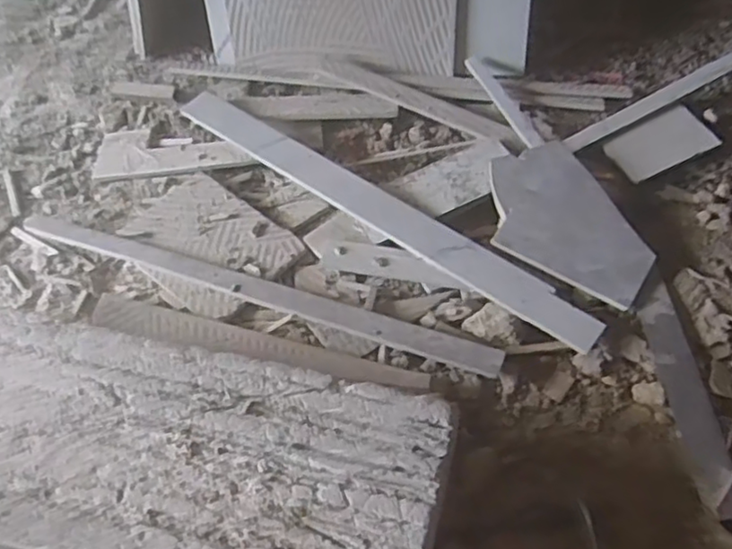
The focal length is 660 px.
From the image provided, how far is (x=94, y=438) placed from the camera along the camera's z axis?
569mm

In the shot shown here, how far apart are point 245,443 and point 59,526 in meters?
0.16

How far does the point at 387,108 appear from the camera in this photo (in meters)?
0.88

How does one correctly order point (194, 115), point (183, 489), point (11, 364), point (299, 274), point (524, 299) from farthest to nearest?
point (194, 115) → point (299, 274) → point (524, 299) → point (11, 364) → point (183, 489)

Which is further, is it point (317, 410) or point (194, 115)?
point (194, 115)

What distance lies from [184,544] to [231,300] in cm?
29.1

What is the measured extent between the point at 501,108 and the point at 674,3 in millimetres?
384

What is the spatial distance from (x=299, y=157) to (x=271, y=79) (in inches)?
6.87

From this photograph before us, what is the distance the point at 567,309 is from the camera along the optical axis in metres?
0.68

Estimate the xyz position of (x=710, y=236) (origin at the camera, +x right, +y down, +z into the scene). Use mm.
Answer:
(401, -44, 755)

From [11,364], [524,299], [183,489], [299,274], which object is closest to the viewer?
[183,489]

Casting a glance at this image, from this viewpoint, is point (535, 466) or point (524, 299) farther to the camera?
point (524, 299)

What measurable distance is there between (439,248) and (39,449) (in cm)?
44.0

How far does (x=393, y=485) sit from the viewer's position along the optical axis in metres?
0.53

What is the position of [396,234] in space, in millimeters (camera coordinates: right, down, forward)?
(36, -45, 762)

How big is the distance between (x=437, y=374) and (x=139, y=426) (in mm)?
292

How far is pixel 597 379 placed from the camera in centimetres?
66.3

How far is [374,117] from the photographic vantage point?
2.909ft

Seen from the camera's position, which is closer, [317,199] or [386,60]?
[317,199]

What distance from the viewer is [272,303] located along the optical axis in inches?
28.78

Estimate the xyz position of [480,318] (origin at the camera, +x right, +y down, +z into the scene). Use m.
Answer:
(0.123, 0.048, 0.697)

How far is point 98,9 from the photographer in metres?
1.12

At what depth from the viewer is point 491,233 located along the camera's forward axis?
761 mm
